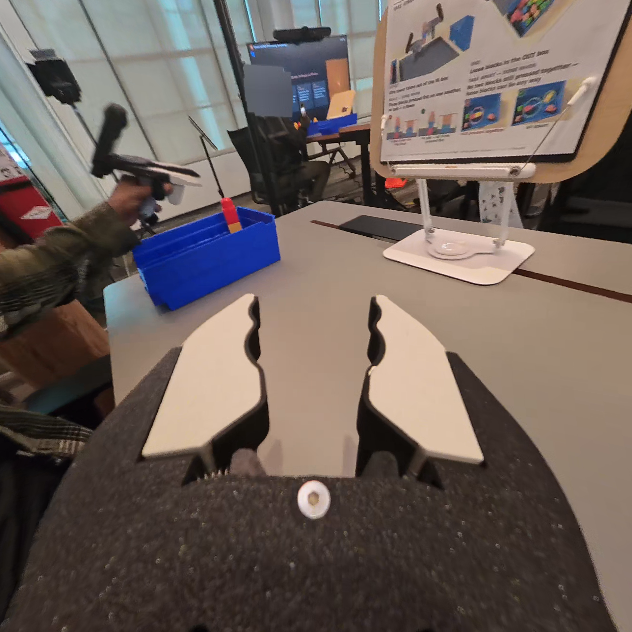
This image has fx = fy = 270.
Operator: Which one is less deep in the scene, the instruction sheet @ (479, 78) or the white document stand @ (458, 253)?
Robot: the instruction sheet
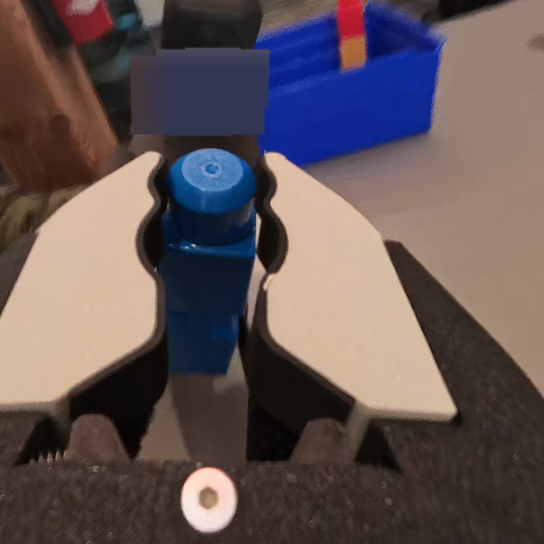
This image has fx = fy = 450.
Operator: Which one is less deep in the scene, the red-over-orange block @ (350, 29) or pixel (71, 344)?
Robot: pixel (71, 344)
